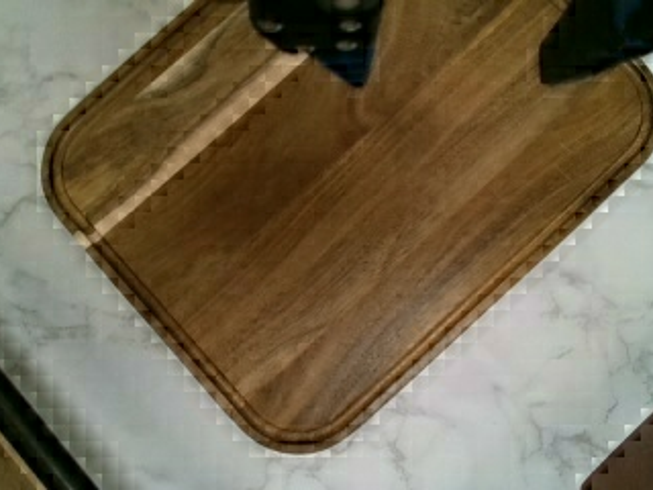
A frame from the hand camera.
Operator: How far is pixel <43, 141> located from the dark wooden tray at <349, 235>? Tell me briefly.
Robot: About 24.7 cm apart.
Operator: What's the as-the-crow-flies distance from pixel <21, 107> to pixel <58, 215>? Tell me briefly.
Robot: 9.4 cm
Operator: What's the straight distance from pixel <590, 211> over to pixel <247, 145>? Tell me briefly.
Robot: Estimated: 25.3 cm.
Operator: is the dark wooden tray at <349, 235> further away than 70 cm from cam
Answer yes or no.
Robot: No.
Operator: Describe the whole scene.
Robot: A brown wooden board with rounded corners and a groove along its edge lies on a pale, marble-patterned surface. Two gripper fingers reach in from the top of the view, and nothing is resting on the visible part of the board.
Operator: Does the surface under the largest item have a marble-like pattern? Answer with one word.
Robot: Yes
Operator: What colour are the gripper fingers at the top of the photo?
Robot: The gripper fingers are black.
